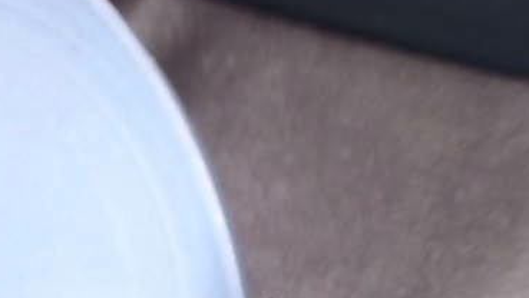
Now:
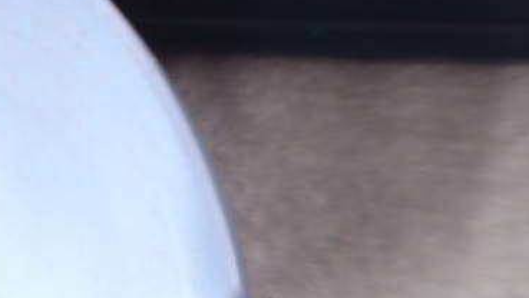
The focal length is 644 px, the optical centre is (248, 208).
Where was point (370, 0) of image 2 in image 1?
[419, 10]
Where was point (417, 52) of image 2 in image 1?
[447, 56]
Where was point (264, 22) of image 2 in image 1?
[332, 8]
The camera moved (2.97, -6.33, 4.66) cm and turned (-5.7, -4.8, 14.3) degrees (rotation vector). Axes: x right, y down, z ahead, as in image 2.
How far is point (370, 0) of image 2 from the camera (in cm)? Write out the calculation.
Same point in image 1: (419, 10)
Lens distortion: small
Without the rotation = (419, 10) rotated by (5.7, 4.8, -14.3) degrees = (419, -114)
Parallax in y = -114 - 0 = -114 px
Pixels from centre = -114 - 208 = -322 px
Depth = (focal length * move down - pixels from centre * move ahead) / parallax = (644 * (-6.33) - (-322) * 4.66) / (-114) = (-4076.52 - (-1500.52)) / (-114) = -2576 / (-114) = 22.6 cm
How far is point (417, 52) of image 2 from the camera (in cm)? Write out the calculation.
Same point in image 1: (447, 56)
Lens distortion: small
Without the rotation = (447, 56) rotated by (5.7, 4.8, -14.3) degrees = (460, -73)
Parallax in y = -73 - 52 = -125 px
Pixels from centre = -73 - 208 = -281 px
Depth = (focal length * move down - pixels from centre * move ahead) / parallax = (644 * (-6.33) - (-281) * 4.66) / (-125) = (-4076.52 - (-1309.46)) / (-125) = -2767.06 / (-125) = 22.1 cm
